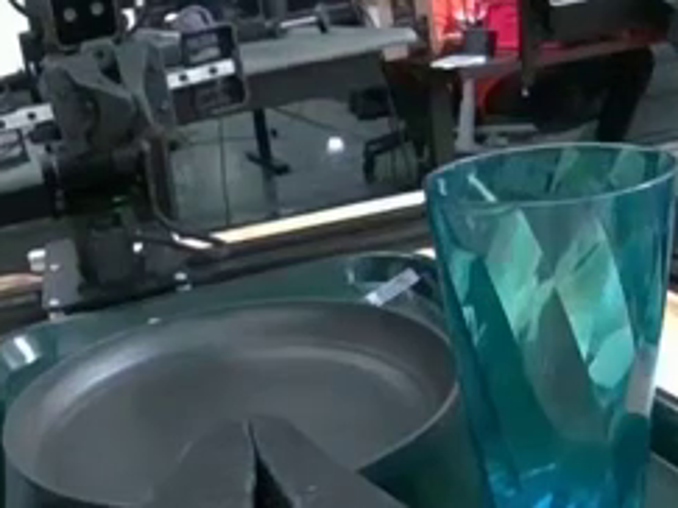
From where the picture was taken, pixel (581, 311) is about 34.7 cm away.
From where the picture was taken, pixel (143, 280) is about 76.0 cm away.
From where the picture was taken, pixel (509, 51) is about 259.1 cm away.
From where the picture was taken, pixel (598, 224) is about 33.5 cm away.
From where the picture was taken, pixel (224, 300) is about 72.6 cm away.
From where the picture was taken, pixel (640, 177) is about 37.9 cm away.
